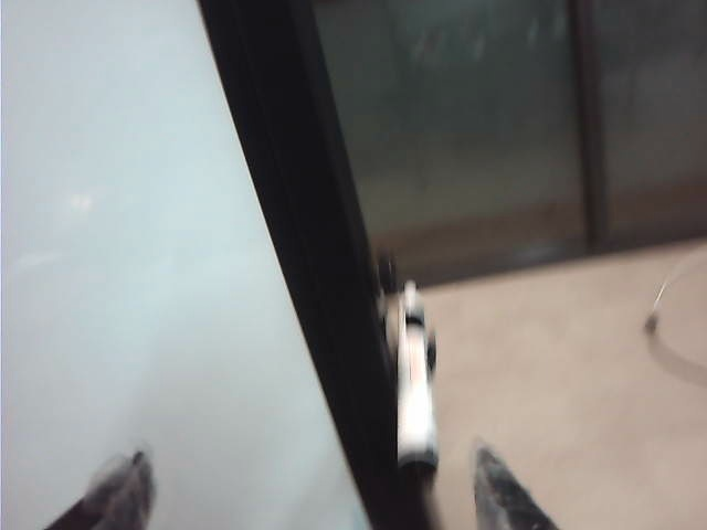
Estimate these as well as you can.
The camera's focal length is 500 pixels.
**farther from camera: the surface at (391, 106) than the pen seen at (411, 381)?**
yep

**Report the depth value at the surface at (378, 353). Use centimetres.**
About 21.2 centimetres from the camera.

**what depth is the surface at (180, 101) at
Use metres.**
About 0.190 metres.

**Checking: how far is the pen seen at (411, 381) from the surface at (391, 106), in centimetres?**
Roughly 149.8 centimetres in a straight line.

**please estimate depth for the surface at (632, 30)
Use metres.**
Close to 1.521 metres.

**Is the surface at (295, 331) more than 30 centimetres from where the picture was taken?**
nope

